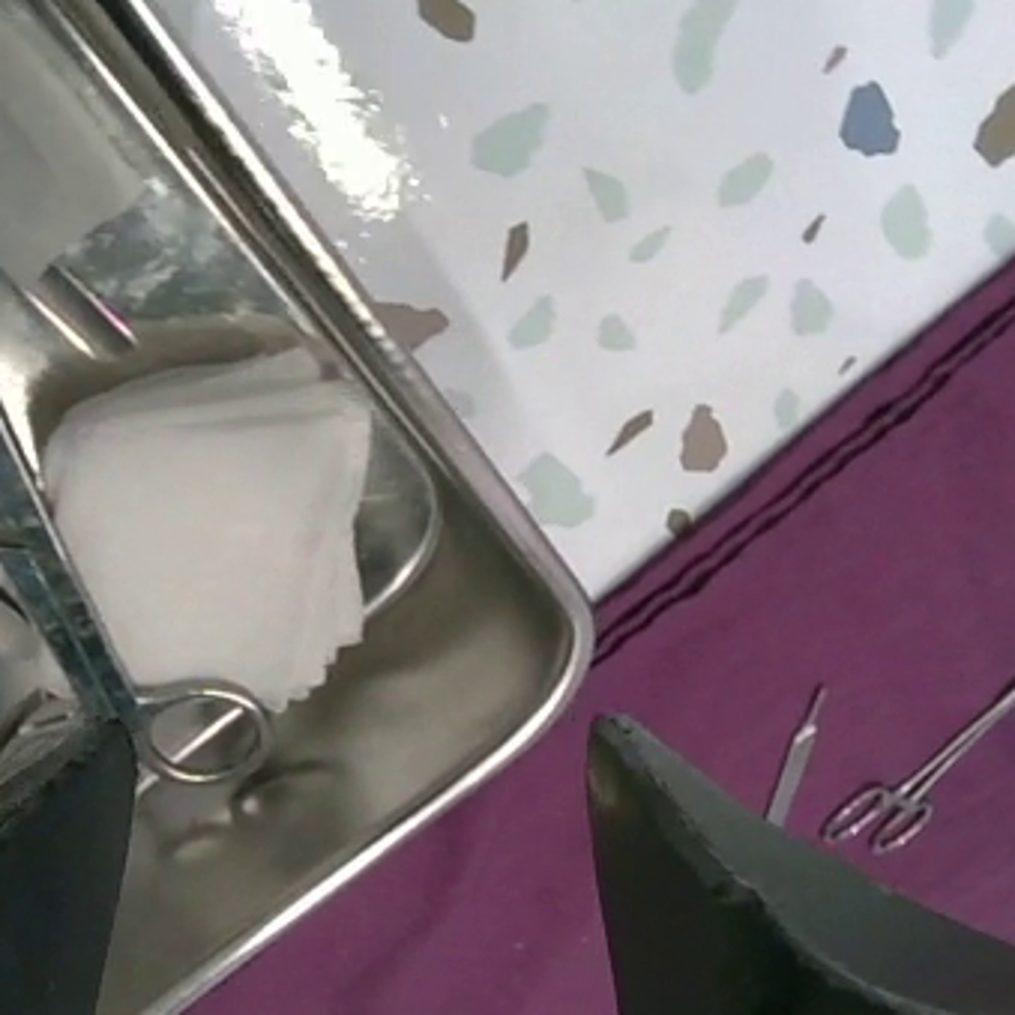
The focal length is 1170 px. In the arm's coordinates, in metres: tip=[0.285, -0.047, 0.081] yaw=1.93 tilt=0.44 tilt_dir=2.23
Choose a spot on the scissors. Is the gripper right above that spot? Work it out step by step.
Scissors: pixel (896, 812)
Where the gripper would land: (224, 477)
Gap right in the picture ~ 0.240 m
Gap up in the picture ~ -0.244 m
Picture right, in the arm's axes = (cos(yaw), sin(yaw)) = (cos(1.93), sin(1.93)) = (-0.352, 0.936)
Picture up, in the arm's axes = (-sin(yaw), cos(yaw)) = (-0.936, -0.352)
Move = gap right * picture right + gap up * picture up = 0.240 * (-0.352, 0.936) + (-0.244) * (-0.936, -0.352) = (0.144, 0.311) m
New position = tip + move = (0.285, -0.047) + (0.144, 0.311) = (0.429, 0.264) m
Distance to move = sqrt(0.144**2 + 0.311**2) = 0.343 m
Lined up (within 0.02 m)? 0.343 >= 0.02, so no
